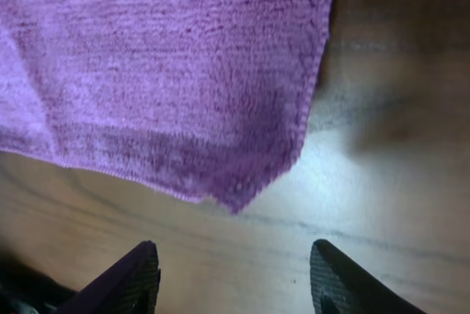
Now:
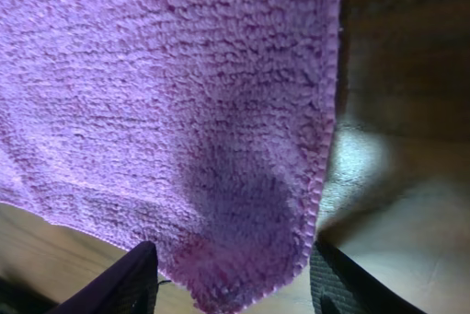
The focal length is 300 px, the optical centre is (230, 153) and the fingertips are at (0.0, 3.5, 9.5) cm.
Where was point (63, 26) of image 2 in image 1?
out of view
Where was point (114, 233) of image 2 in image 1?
[125, 165]
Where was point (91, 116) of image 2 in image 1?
[127, 50]
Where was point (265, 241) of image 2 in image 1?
[264, 149]
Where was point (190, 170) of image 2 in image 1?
[209, 94]
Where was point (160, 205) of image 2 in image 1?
[173, 135]
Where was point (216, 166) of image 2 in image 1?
[232, 88]
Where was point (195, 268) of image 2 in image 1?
[209, 179]
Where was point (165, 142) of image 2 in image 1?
[191, 69]
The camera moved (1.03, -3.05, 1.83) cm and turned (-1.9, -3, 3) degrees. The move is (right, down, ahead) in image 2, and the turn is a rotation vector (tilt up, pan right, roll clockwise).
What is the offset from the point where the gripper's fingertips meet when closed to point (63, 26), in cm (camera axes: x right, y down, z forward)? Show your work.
Match in image 1: out of view, so can't triangulate
Estimated depth ≈ 8.8 cm
Right of the camera ≈ -5.0 cm
Down from the camera ≈ -3.8 cm
From the fingertips = (right, down, depth) − fingertips = (-5.0, -3.8, 8.8) − (0.0, 3.5, 9.5) = (-5.0, -7.3, -0.7) cm
Between the fingers? no
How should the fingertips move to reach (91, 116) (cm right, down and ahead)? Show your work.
Match in image 1: (127, 50)
Lens distortion: small
Corrected for the turn = (127, 50) rotated by (1.9, 3, -3) degrees = (138, 46)
Shift in y = 46 − 116 = -70 px
Pixels from centre = 46 − 153 = -107 px
Depth = (focal length × move down − pixels from centre × move ahead) / shift = (300 × (-3.05) − (-107) × 1.83) / (-70) = (-915 − (-195.81)) / (-70) = -719.19 / (-70) = 10.3 cm
Right of the camera = (x − centre x) × depth / focal length = (91 − 230) × 10.3 / 300 = -4.8 cm
Down from the camera = (y − centre y) × depth / focal length = (116 − 153) × 10.3 / 300 = -1.3 cm
From the fingertips = (right, down, depth) − fingertips = (-4.8, -1.3, 10.3) − (0.0, 3.5, 9.5) = (-4.8, -4.8, 0.8) cm
Between the fingers? no
